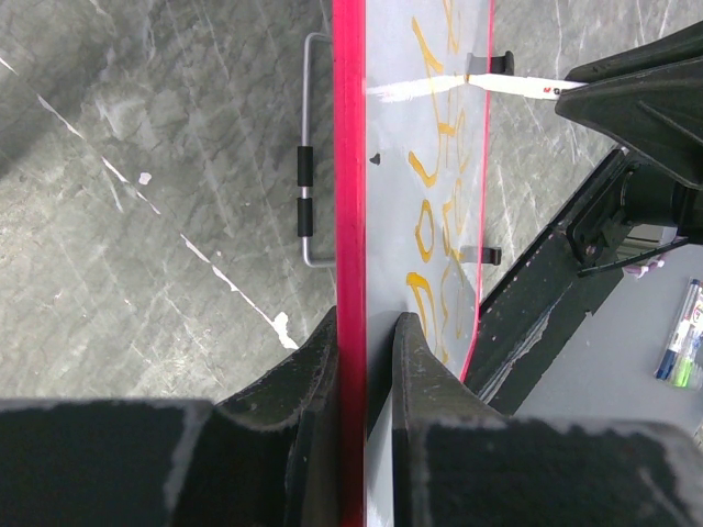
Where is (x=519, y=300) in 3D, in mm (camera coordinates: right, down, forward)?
(162, 36, 444)

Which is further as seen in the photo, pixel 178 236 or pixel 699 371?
pixel 699 371

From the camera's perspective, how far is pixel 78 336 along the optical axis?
0.282m

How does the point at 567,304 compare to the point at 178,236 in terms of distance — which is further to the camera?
the point at 567,304

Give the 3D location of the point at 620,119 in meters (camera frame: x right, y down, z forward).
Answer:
(0.127, -0.068, 0.212)

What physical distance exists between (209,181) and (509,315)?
0.294 m

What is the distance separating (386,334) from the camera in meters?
0.122

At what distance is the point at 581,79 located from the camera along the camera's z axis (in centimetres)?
22.2

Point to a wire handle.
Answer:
[305, 198]

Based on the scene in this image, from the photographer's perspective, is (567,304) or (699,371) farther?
(699,371)

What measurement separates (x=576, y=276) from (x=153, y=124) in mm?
409

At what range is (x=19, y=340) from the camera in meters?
0.270

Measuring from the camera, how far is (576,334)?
49.4cm

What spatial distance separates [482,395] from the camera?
0.437 metres

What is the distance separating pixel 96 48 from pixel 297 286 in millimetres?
179

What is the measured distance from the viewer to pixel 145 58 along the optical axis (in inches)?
10.74

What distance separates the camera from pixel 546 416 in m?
0.494

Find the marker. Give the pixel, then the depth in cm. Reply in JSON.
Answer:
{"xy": [506, 85], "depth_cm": 24.0}

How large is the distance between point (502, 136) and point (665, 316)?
0.373 meters
